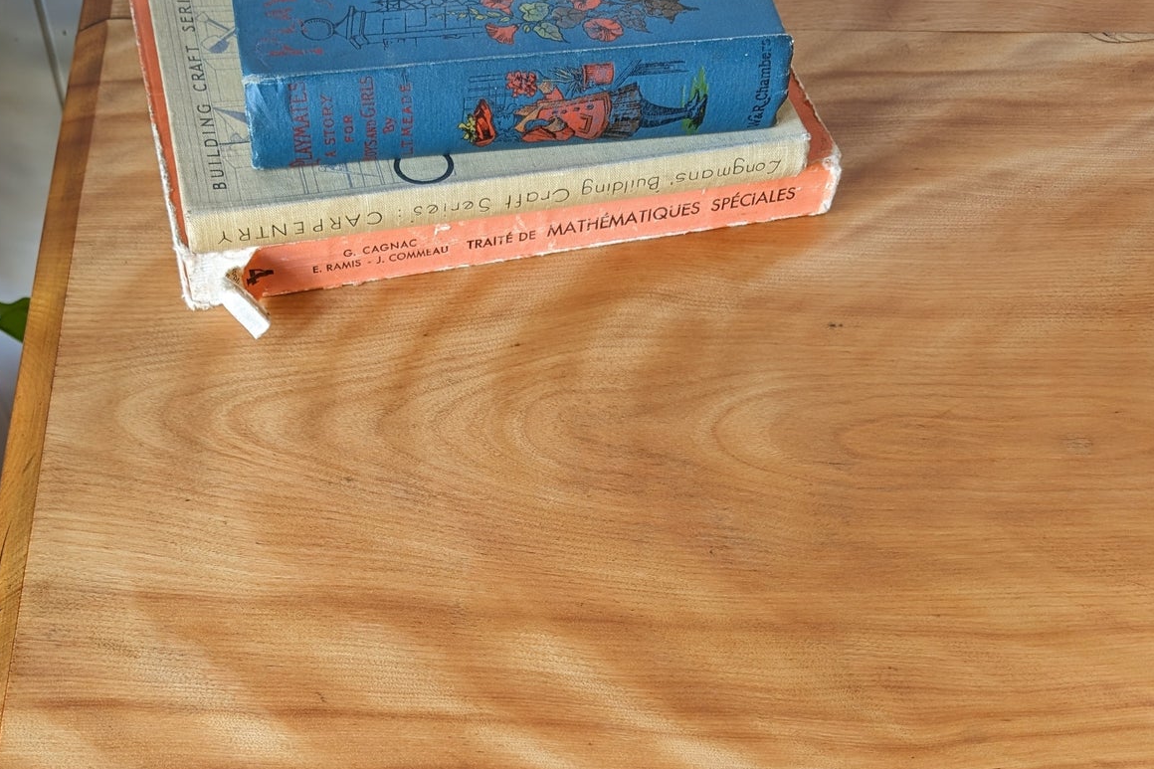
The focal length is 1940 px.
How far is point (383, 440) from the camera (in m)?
0.71
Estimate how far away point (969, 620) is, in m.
0.68
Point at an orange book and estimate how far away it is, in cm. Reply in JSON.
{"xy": [471, 235], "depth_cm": 74.5}
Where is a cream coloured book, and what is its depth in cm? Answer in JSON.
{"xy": [385, 184], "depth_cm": 71.4}
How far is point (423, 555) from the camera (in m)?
0.69
